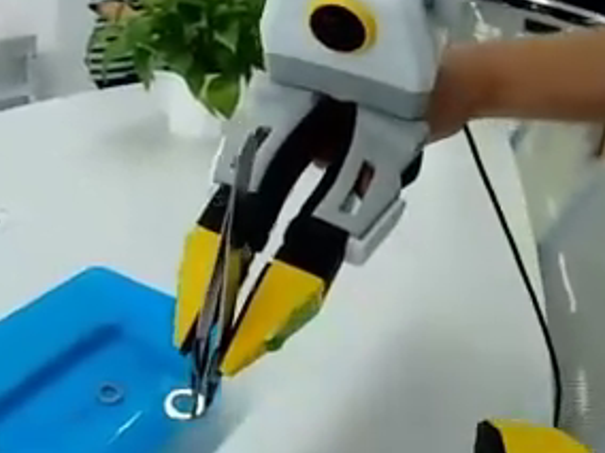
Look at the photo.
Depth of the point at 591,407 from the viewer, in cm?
About 27.5 centimetres.

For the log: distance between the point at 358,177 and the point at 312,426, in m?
About 0.173 metres.

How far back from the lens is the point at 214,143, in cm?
About 80.9 centimetres.

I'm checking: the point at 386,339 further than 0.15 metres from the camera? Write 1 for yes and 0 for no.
1

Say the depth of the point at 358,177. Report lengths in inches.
About 7.2 inches.

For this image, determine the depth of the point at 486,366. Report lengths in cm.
About 34.1 centimetres.

